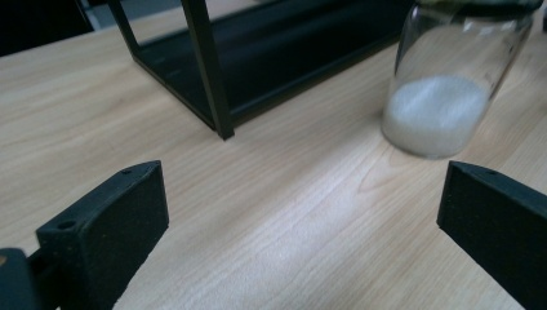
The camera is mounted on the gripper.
Checking: how far is point (x=262, y=40) from the jar seen at (x=439, y=97)?
Options: 135 mm | 293 mm | 639 mm
293 mm
Find the distance between point (x=449, y=91) and the camera.
Options: 2128 mm | 492 mm | 237 mm | 1024 mm
237 mm
From the camera's viewpoint, is the jar seen at (x=439, y=97) closer in than point (x=408, y=271)?
Options: No | Yes
No
So how far away from us is point (x=109, y=127) in this picture?
Options: 345 mm | 73 mm | 749 mm | 159 mm
345 mm
Could you check if point (x=190, y=291) is closer to the camera than 100 mm?
Options: No | Yes
No
Tell me whether point (x=187, y=282) is closer to the camera than point (x=262, y=40).
Options: No | Yes
Yes
is the camera less than 520 mm away from point (x=356, y=217)
Options: Yes | No
Yes
